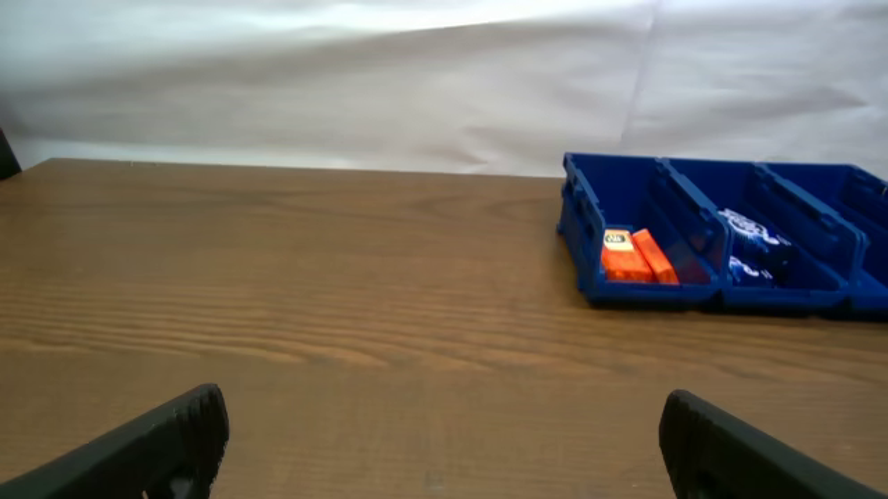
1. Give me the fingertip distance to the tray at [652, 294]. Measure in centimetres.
32.0
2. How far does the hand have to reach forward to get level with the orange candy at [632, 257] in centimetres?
28.4
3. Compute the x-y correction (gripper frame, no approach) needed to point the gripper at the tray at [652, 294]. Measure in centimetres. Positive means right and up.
[16.1, -12.0]
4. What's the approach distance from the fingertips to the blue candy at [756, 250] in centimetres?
28.6
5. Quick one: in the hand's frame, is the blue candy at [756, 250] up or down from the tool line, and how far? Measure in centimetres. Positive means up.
-9.5
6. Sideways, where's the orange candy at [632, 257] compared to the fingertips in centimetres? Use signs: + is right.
15.2
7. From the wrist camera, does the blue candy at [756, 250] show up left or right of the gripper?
right
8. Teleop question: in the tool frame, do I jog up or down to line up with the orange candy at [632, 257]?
down
